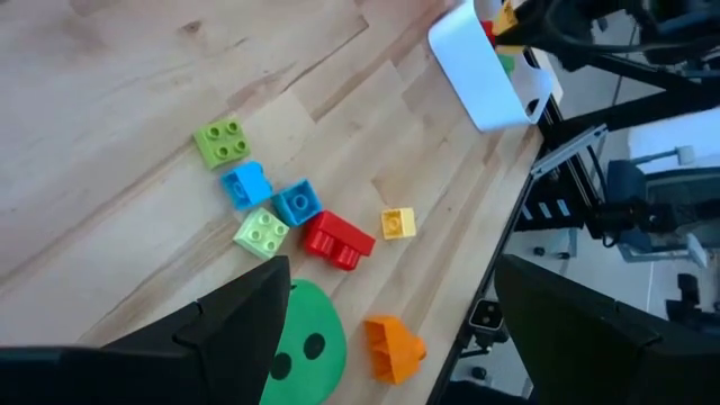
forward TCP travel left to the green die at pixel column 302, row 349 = 10 centimeters
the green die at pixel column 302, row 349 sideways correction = Left by 5 centimeters
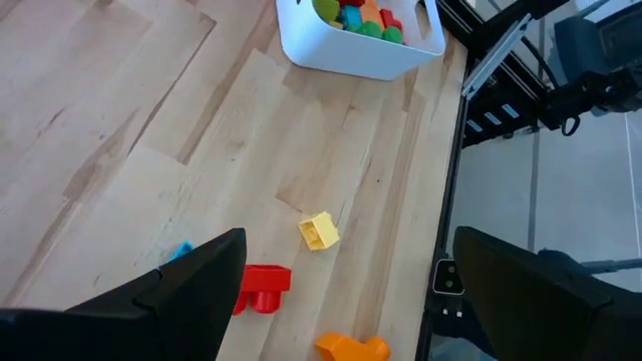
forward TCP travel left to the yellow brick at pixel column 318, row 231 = 18 centimeters
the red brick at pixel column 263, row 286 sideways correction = Left by 6 centimeters
